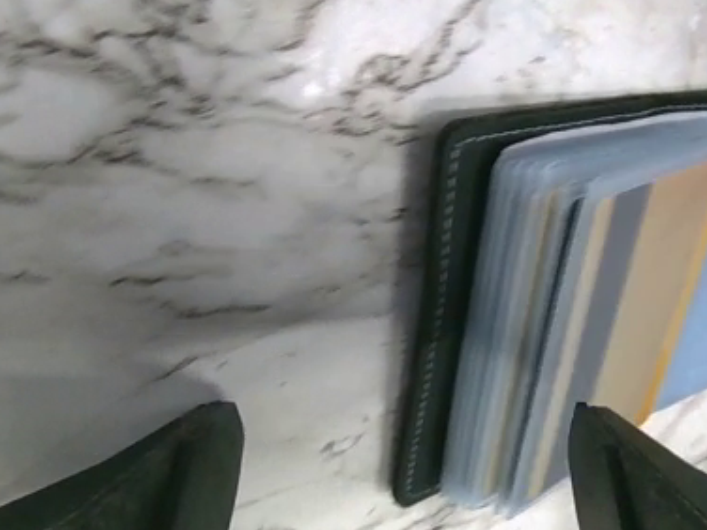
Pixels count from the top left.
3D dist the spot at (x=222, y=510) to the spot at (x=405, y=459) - 54 mm
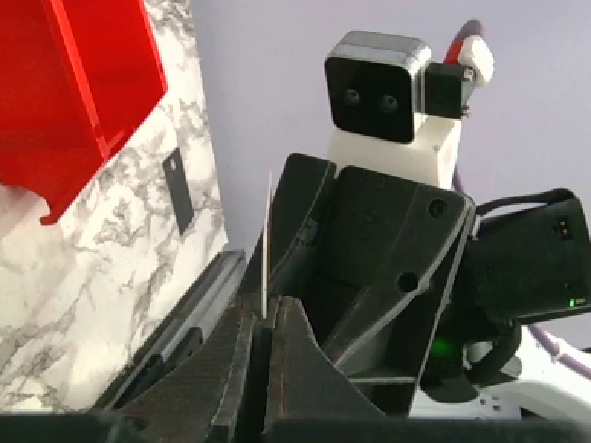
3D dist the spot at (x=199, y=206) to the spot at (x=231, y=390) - 644 mm
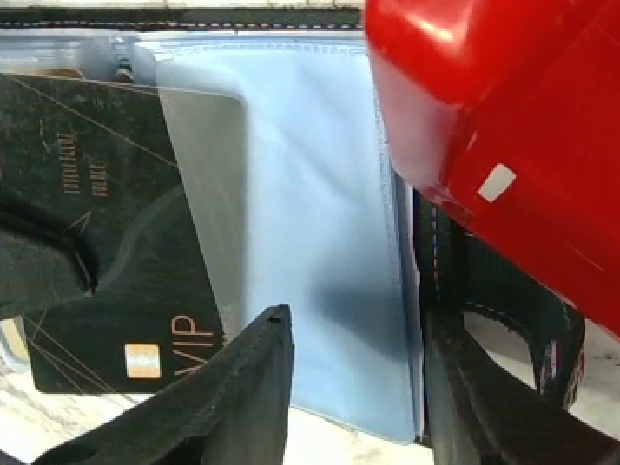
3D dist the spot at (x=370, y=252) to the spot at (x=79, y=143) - 69 mm
